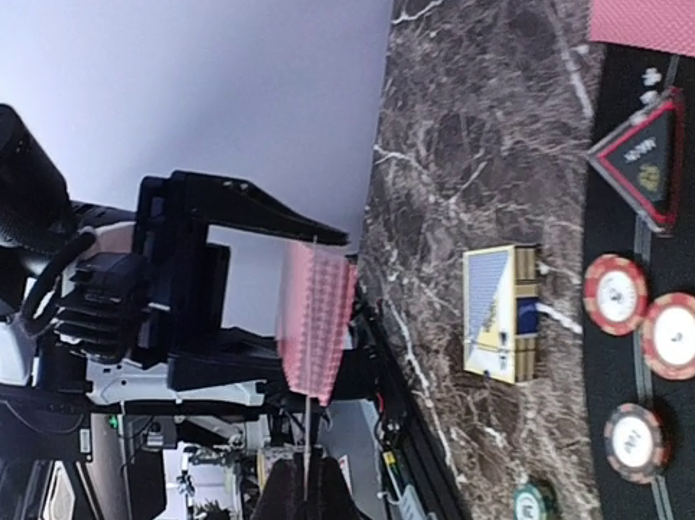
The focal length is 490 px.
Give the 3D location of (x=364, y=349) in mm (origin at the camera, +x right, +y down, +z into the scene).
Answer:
(21, 109, 600)

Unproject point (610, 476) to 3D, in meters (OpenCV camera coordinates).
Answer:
(0.147, 0.120, 0.231)

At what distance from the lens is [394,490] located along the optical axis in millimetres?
536

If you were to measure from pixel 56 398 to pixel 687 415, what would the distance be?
535 millimetres

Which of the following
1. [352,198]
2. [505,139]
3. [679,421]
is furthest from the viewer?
[352,198]

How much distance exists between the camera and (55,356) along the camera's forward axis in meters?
0.455

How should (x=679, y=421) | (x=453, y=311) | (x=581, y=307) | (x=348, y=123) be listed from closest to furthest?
(x=679, y=421) < (x=581, y=307) < (x=453, y=311) < (x=348, y=123)

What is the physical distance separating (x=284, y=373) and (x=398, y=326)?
32.3 centimetres

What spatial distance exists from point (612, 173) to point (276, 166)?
0.488m

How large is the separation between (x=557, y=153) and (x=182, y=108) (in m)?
0.470

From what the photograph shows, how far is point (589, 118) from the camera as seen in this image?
257 mm

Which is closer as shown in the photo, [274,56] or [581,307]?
[581,307]

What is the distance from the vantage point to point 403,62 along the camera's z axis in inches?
20.63

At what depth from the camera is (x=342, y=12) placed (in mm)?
572

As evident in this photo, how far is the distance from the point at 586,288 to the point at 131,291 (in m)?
0.231

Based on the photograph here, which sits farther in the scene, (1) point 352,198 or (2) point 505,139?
(1) point 352,198

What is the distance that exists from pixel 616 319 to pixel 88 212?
0.297 m

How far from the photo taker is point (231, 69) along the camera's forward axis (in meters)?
0.576

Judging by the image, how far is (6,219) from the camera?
205 mm

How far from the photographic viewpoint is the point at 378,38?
599 mm

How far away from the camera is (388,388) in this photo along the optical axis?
1.791ft

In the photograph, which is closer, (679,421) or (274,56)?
(679,421)

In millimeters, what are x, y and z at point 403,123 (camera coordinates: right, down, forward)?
(63, -151, 532)
